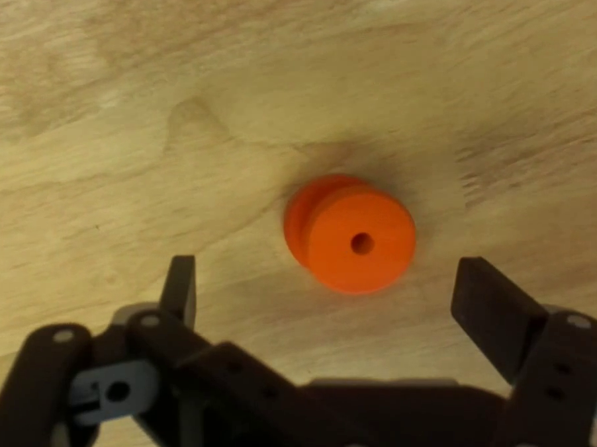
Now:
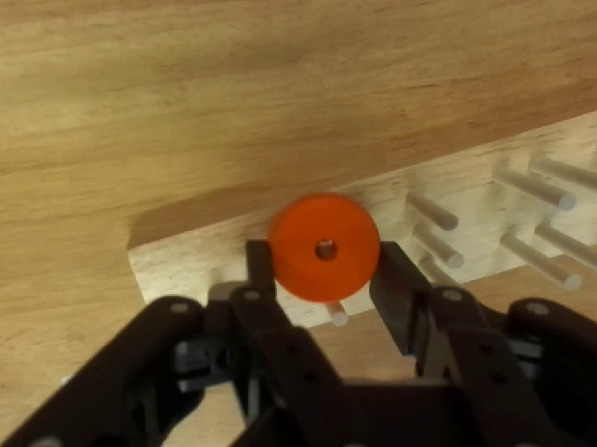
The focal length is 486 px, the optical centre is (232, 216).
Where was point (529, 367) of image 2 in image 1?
on the gripper
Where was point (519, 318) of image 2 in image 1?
on the gripper
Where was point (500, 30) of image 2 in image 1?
out of view
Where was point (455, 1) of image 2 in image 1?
out of view
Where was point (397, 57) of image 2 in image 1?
out of view
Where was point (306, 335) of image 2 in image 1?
on the gripper
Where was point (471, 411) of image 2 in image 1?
on the gripper
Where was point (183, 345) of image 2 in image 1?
on the gripper
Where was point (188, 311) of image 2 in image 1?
on the gripper
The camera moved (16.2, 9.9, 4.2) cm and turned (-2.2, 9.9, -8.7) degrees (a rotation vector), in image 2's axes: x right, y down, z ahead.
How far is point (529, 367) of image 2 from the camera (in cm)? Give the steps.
Same point in image 1: it moves with the camera, so can't triangulate
Depth ~ 11.6 cm
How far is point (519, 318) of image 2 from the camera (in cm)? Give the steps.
Same point in image 1: it moves with the camera, so can't triangulate
Depth ~ 11.7 cm
